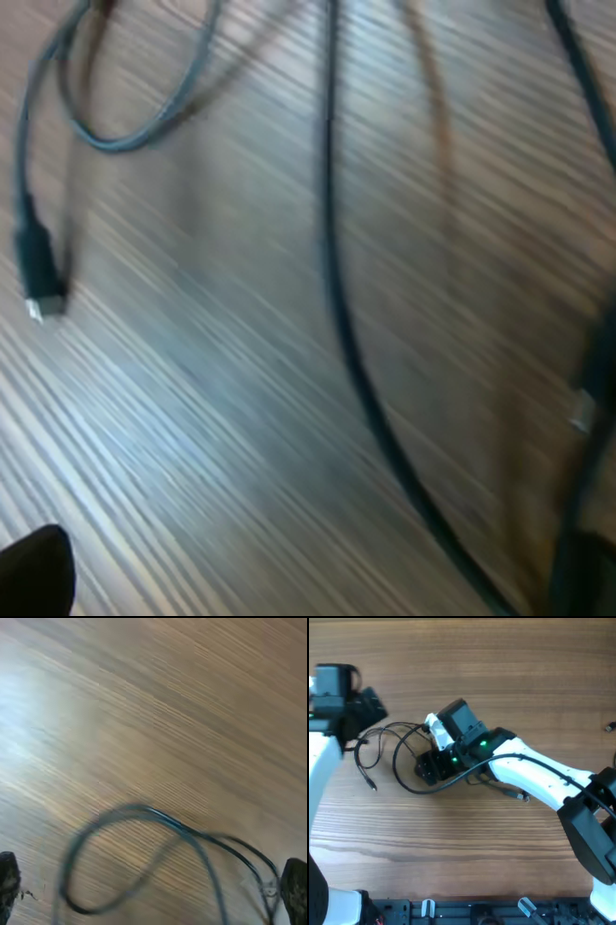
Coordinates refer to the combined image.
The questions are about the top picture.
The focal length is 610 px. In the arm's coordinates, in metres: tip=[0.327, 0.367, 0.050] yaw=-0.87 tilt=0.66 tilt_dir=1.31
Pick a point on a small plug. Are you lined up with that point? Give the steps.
Small plug: at (41, 291)
Where the gripper would land if lowered vertically: (419, 500)
Gap right in the picture ≈ -0.128 m
Gap up in the picture ≈ 0.058 m
Picture right, in the arm's axes = (cos(yaw), sin(yaw)) = (cos(-0.87), sin(-0.87)) = (0.645, -0.764)
Picture up, in the arm's axes = (-sin(yaw), cos(yaw)) = (0.764, 0.645)
Move = gap right * picture right + gap up * picture up = -0.128 * (0.645, -0.764) + 0.058 * (0.764, 0.645) = (-0.038, 0.135) m
New position = tip + move = (0.327, 0.367) + (-0.038, 0.135) = (0.289, 0.502) m
Distance to move = sqrt((-0.038)^2 + 0.135^2) = 0.140 m
Lined up (within 0.02 m)? 0.140 >= 0.02, so no
